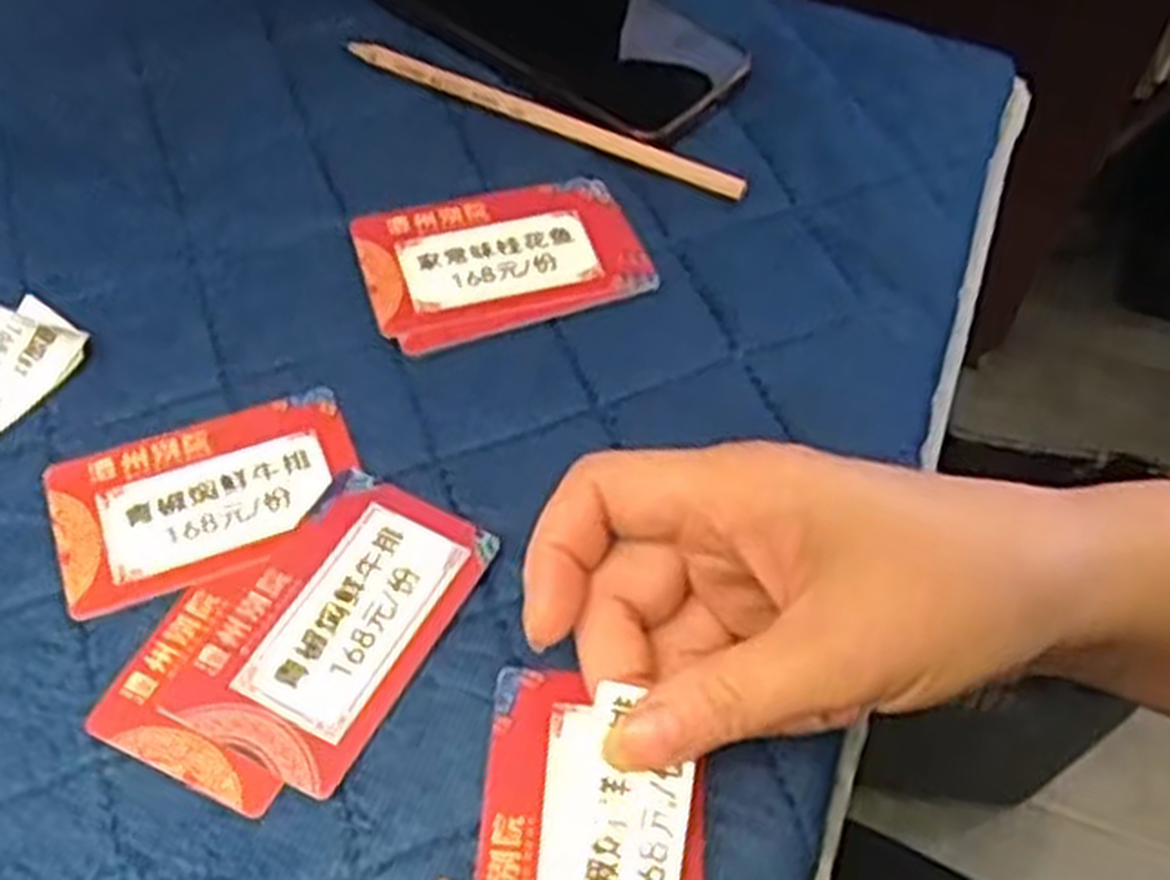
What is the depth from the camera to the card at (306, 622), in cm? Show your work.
Edge pixels: (416, 497), (239, 752)
Physical size parallel to the image plane ≈ 8.3 cm
Size in pixels = √((416 − 239)² + (752 − 497)²) = 310 px
Focal length ≈ 1200 px
Depth = focal length × physical size / size in pixels = 1200 × 8.3 / 310 = 32.1 cm
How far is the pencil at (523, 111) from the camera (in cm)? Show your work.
Edge pixels: (347, 47), (745, 191)
Physical size parallel to the image plane ≈ 15.7 cm
Size in pixels = √((745 − 347)² + (191 − 47)²) = 423 px
Depth = focal length × physical size / size in pixels = 1200 × 15.7 / 423 = 44.5 cm
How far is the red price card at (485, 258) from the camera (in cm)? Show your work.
Edge pixels: (365, 293), (627, 219)
Physical size parallel to the image plane ≈ 9.1 cm
Size in pixels = √((627 − 365)² + (293 − 219)²) = 272 px
Depth = focal length × physical size / size in pixels = 1200 × 9.1 / 272 = 40.1 cm
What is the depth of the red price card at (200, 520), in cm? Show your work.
Edge pixels: (55, 548), (357, 457)
Physical size parallel to the image plane ≈ 9.0 cm
Size in pixels = √((357 − 55)² + (548 − 457)²) = 315 px
Depth = focal length × physical size / size in pixels = 1200 × 9.0 / 315 = 34.3 cm
